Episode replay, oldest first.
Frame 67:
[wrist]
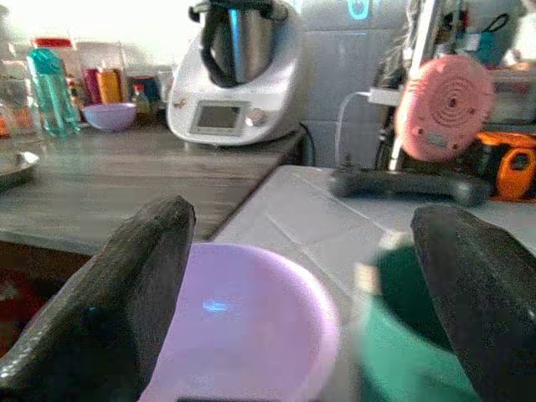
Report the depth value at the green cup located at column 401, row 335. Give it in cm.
11.8 centimeters
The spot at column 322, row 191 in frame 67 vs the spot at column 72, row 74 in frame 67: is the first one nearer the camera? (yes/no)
yes
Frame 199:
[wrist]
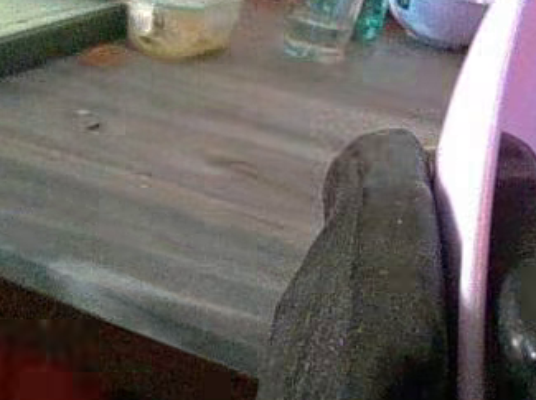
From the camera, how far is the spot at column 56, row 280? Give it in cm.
26.8 centimeters
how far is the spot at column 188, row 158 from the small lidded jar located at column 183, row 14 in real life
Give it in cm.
14.5 centimeters
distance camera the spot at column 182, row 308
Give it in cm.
26.1 centimeters
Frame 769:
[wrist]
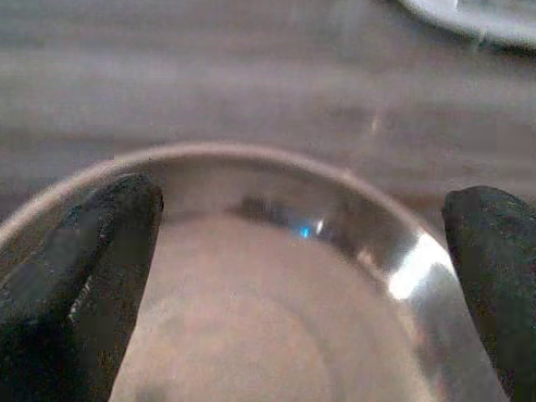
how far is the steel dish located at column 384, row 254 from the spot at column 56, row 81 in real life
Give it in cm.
18.8 centimeters
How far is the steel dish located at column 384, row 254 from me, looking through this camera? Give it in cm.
18.6 centimeters
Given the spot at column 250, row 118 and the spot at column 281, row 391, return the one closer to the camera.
the spot at column 281, row 391
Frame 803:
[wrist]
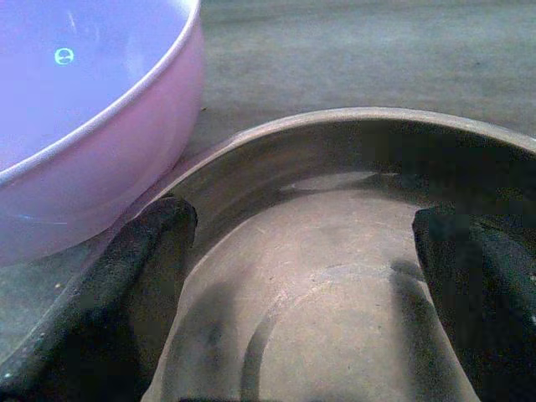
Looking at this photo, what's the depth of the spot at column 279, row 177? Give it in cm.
12.5 centimeters
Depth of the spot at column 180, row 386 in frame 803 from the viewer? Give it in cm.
9.7 centimeters
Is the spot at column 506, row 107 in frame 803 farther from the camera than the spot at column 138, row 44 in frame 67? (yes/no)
no
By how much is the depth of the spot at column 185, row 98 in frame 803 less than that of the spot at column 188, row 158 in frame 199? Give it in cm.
24.9 centimeters
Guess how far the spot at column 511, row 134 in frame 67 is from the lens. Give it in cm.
46.4 centimeters
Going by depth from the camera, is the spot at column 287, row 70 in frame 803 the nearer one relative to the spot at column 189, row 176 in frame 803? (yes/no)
no
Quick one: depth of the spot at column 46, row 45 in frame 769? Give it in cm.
25.3 centimeters
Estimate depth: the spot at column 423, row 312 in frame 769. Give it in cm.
17.2 centimeters
